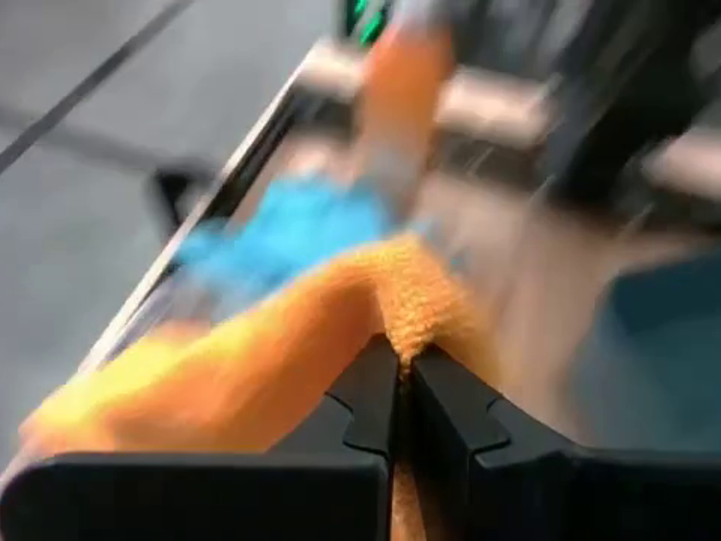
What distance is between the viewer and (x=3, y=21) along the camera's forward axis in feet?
7.388

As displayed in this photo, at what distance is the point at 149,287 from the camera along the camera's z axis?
0.445 metres

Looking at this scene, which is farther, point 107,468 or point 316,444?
point 316,444

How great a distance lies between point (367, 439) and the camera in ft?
0.202

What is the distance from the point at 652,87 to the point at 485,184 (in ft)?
0.600

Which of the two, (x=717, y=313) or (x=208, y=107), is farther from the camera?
(x=208, y=107)

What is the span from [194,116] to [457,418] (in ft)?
6.755

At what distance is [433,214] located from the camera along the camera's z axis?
0.524 metres

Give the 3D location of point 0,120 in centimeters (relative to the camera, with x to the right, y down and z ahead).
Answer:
(-139.7, -58.0, 186.4)

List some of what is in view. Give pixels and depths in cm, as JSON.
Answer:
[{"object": "orange towel", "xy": [413, 317], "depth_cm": 10.0}]

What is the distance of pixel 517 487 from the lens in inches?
1.90

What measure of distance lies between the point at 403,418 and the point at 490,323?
1.268ft

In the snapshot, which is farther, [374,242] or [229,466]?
[374,242]

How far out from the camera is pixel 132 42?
86.36 inches

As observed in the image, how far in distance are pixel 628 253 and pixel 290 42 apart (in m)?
2.079

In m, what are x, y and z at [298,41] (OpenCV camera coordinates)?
(-0.287, -1.049, 2.228)

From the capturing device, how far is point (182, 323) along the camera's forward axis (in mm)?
431

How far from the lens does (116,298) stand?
1.412 metres
